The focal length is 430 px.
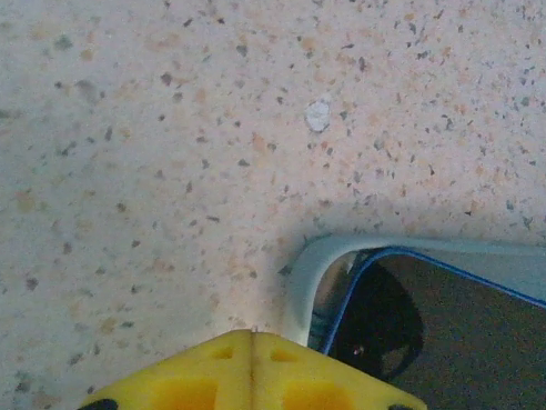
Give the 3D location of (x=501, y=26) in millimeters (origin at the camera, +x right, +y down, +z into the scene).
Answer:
(73, -57, 141)

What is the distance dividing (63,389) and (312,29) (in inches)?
4.02

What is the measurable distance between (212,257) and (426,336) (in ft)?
0.222

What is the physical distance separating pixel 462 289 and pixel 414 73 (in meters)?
0.064

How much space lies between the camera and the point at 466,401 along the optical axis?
0.134 m

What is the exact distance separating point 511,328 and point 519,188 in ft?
0.154

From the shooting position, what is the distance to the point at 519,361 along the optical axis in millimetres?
143

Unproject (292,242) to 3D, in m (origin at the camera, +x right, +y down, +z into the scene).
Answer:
(0.005, 0.010, 0.112)

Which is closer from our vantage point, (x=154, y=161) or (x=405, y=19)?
(x=154, y=161)

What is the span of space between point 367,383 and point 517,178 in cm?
11.2

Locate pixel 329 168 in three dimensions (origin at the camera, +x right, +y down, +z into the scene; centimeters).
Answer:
(1.5, -1.0, 11.6)

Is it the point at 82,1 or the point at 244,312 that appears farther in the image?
the point at 244,312

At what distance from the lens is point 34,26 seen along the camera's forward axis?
81 mm

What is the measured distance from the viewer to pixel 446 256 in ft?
0.449

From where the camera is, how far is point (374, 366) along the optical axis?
11.9 centimetres

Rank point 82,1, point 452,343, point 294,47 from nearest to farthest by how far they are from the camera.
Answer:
point 82,1, point 294,47, point 452,343

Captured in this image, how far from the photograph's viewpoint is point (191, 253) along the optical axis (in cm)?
10.0

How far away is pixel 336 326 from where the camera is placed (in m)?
0.114

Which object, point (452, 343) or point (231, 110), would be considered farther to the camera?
point (452, 343)

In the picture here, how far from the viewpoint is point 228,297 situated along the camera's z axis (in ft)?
0.346

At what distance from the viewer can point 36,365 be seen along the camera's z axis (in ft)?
0.285

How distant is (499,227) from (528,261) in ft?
0.064

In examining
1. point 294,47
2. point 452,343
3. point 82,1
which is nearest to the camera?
point 82,1
